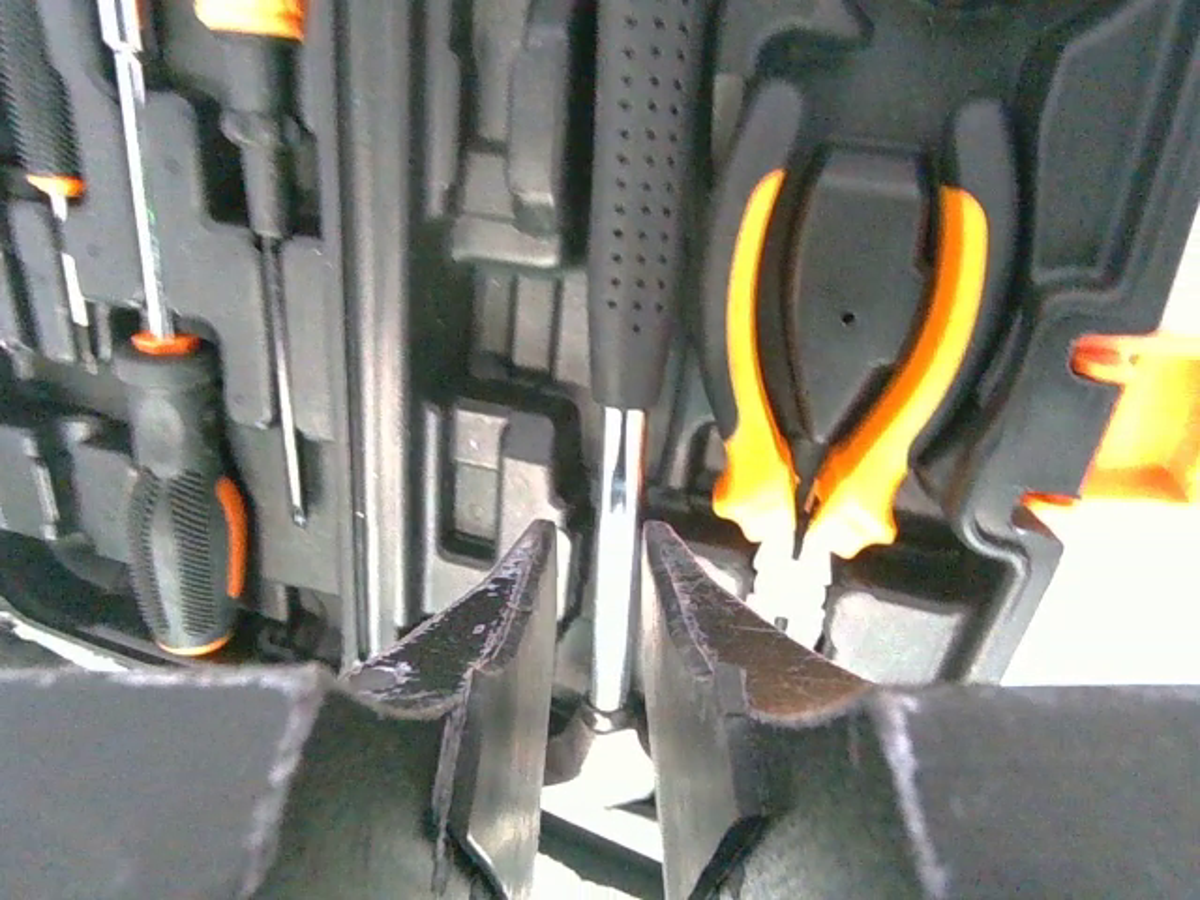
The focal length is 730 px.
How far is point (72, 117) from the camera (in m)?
0.177
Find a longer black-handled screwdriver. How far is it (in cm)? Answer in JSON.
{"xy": [40, 107], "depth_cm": 17.7}
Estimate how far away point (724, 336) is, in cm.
15.5
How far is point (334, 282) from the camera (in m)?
0.168
